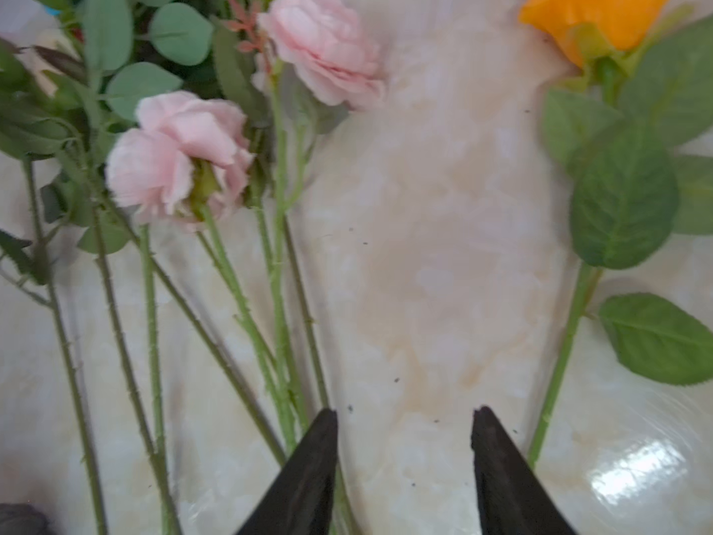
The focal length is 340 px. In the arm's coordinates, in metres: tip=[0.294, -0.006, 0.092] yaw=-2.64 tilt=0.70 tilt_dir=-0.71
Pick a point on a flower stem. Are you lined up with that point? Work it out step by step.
Flower stem: at (28, 165)
Spot straight below the gripper: (445, 368)
Offset right in the image ≈ -0.316 m
Offset up in the image ≈ 0.130 m
Image right, in the arm's axes = (cos(yaw), sin(yaw)) = (cos(-2.64), sin(-2.64)) = (-0.877, -0.481)
Image up, in the arm's axes = (-sin(yaw), cos(yaw)) = (0.481, -0.877)
Move = offset right × image right + offset up × image up = -0.316 × (-0.877, -0.481) + 0.130 × (0.481, -0.877) = (0.340, 0.038) m
New position = tip + move = (0.294, -0.006) + (0.340, 0.038) = (0.634, 0.032) m
Length of the move = √(0.340² + 0.038²) = 0.342 m
Lined up (within 0.02 m)? 0.342 ≥ 0.02, so no
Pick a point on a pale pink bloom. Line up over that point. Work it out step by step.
Pale pink bloom: at (316, 31)
Spot straight below the gripper: (445, 368)
Offset right in the image ≈ -0.051 m
Offset up in the image ≈ 0.153 m
Image right, in the arm's axes = (cos(yaw), sin(yaw)) = (cos(-2.64), sin(-2.64)) = (-0.877, -0.481)
Image up, in the arm's axes = (-sin(yaw), cos(yaw)) = (0.481, -0.877)
Move = offset right × image right + offset up × image up = -0.051 × (-0.877, -0.481) + 0.153 × (0.481, -0.877) = (0.118, -0.110) m
New position = tip + move = (0.294, -0.006) + (0.118, -0.110) = (0.412, -0.116) m
Length of the move = √(0.118² + (-0.110)²) = 0.161 m
Lined up before moving (within 0.02 m)? 0.161 ≥ 0.02, so no
